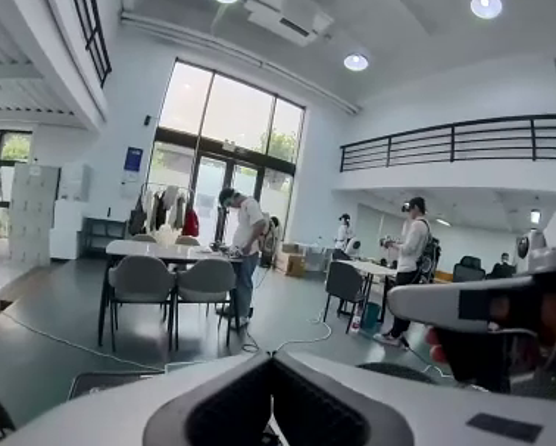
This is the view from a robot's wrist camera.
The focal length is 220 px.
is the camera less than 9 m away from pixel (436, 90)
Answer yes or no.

yes

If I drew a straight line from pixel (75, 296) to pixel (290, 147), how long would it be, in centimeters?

Looks like 551.1 cm.

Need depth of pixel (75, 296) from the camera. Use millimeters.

Maybe 1910 mm.

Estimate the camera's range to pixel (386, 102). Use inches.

It's about 204.0 in away.

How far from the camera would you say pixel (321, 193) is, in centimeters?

The depth is 601.2 cm.

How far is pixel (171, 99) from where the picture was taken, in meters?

Approximately 4.299 m.

